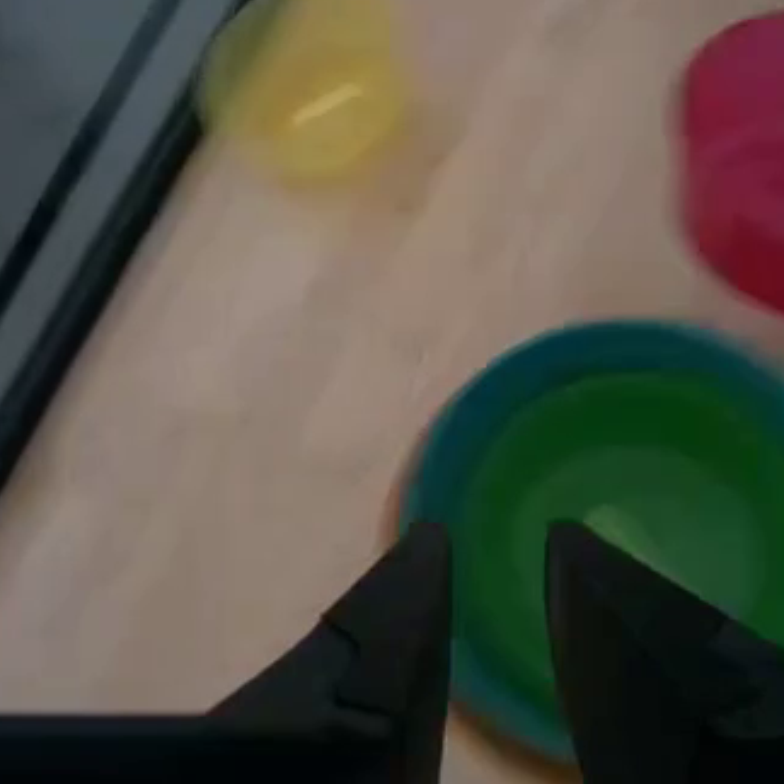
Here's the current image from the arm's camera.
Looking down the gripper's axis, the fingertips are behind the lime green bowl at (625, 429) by 19.1 centimeters.
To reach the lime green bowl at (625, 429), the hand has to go right.
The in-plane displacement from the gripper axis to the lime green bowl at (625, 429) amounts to 6.4 centimeters right and 5.1 centimeters down.
